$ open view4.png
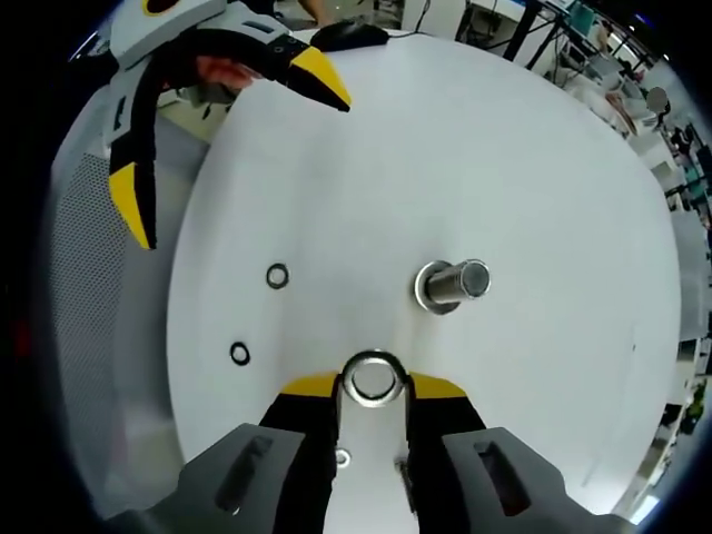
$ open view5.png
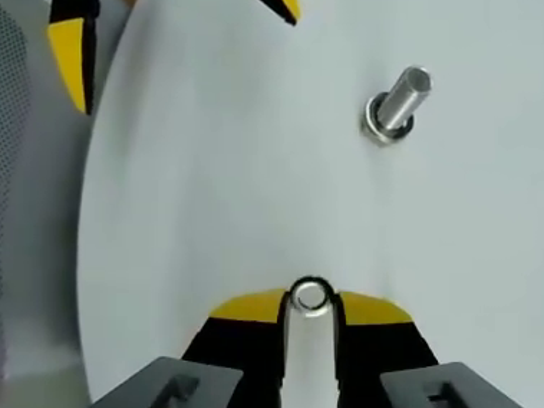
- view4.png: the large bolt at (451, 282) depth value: 10.9 centimeters
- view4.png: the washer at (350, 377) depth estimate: 12.3 centimeters
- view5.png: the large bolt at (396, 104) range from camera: 15.9 centimeters
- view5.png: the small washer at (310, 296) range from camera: 13.5 centimeters
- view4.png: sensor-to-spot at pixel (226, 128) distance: 18.9 centimeters
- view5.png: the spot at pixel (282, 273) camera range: 19.3 centimeters
